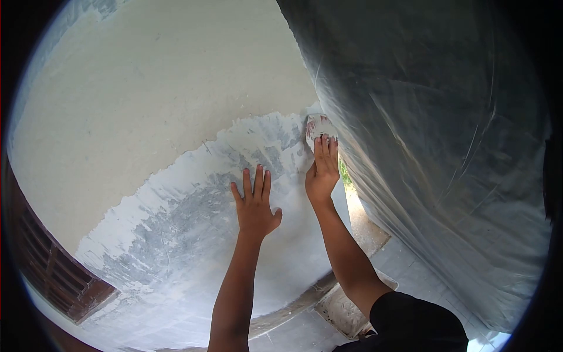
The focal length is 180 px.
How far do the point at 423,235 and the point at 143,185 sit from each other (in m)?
1.081

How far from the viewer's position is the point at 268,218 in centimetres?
40.9

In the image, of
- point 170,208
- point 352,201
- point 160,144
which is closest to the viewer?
point 160,144

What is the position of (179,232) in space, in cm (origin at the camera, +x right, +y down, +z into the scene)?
(-25.1, 12.8, 38.1)

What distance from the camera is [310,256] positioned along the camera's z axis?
0.695 meters

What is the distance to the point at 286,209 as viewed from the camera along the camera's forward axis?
504 mm

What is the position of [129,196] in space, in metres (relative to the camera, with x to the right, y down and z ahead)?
(-0.331, 0.035, 0.289)

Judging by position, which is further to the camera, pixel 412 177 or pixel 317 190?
pixel 412 177

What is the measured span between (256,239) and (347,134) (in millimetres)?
496

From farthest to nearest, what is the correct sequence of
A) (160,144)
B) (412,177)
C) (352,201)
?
(352,201), (412,177), (160,144)

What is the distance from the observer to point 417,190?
50.5 cm

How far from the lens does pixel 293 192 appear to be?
49.1 cm

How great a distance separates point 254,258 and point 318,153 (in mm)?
261

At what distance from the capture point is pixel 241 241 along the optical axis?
35.4 cm

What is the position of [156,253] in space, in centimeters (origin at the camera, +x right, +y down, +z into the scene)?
(-33.8, 19.6, 37.1)

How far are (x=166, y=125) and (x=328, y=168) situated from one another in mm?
340

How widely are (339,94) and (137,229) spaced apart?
66.2cm

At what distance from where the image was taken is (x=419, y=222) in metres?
0.624

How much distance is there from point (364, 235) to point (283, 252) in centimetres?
107.7

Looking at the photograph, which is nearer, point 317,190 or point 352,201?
point 317,190

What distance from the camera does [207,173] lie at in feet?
1.183

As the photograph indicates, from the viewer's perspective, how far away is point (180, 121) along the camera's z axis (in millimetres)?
288

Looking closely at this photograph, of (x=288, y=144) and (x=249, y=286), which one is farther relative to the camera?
(x=288, y=144)
